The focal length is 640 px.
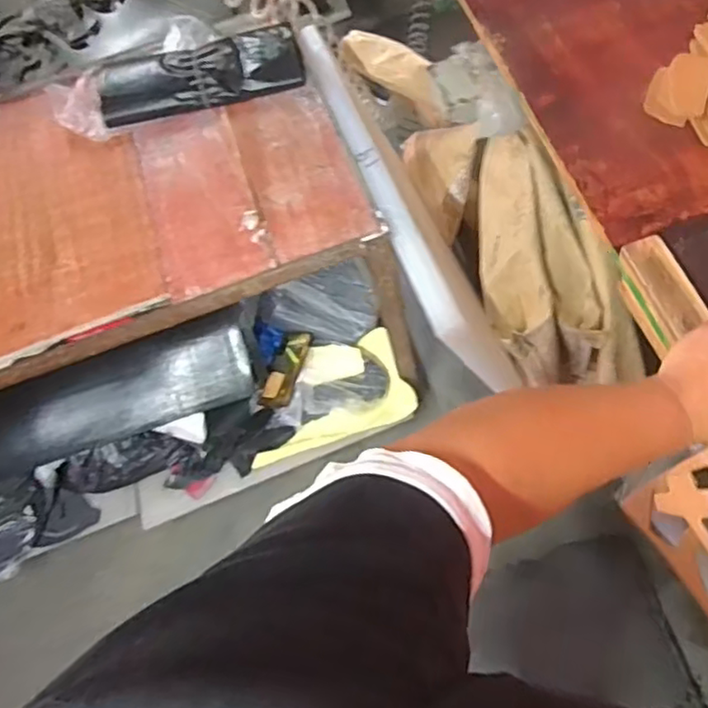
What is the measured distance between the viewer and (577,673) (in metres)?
1.220

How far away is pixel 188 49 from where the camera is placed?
1.007 meters

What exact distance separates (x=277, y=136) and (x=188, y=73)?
0.577 ft

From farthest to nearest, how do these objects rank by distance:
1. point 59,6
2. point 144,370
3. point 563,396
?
point 59,6
point 144,370
point 563,396

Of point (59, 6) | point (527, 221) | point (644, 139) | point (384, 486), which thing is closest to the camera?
point (384, 486)

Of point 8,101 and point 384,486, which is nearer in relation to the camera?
point 384,486

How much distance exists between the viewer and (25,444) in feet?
4.235

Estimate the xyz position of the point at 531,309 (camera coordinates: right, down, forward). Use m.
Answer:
(0.281, -0.072, 0.992)

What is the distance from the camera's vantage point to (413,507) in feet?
0.984

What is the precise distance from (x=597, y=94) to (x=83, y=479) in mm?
1164

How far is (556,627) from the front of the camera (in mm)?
1241

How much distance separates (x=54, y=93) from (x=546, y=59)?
755 mm

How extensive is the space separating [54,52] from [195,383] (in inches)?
44.62

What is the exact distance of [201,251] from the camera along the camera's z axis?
897mm

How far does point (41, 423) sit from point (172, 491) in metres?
0.271

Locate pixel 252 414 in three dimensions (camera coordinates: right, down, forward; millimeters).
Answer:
(-201, 115, 1373)

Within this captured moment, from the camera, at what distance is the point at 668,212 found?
0.529 m

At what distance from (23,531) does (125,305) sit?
67.2 cm

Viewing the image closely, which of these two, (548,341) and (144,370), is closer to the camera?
(548,341)

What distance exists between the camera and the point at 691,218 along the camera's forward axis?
1.717 ft

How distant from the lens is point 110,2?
172.7 cm

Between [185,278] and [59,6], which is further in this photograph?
[59,6]

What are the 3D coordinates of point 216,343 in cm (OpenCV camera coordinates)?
(-26.3, -2.8, 130.9)
